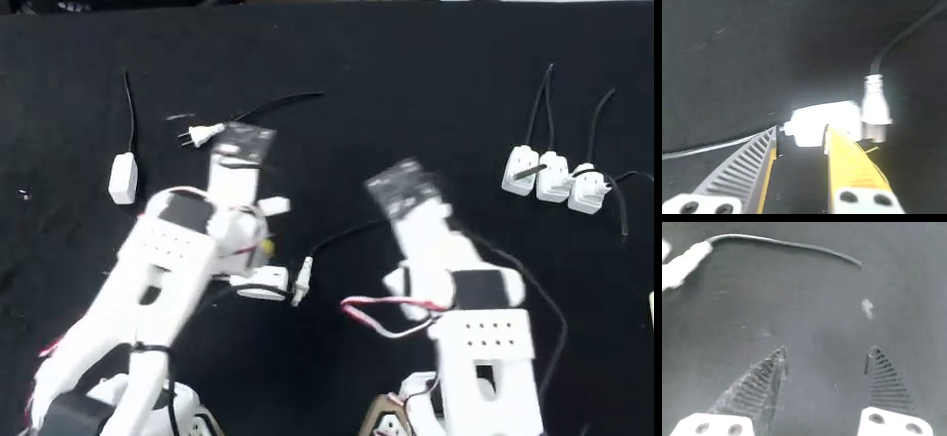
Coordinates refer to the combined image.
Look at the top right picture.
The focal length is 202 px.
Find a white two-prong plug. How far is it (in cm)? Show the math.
Location: (875, 111)
Opposite edges: (872, 75), (879, 142)
Size in pixels = √((879 - 872)² + (142 - 75)²) = 67 px
Physical size ≈ 5.8 cm
Distance from the camera = focal length · physical size / size in pixels = 202 · 5.8 / 67 = 17.5 cm
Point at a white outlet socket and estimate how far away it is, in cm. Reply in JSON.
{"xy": [817, 122], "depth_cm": 15.6}
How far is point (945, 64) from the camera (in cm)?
16.7
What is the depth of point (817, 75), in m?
0.17
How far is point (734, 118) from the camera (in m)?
0.17
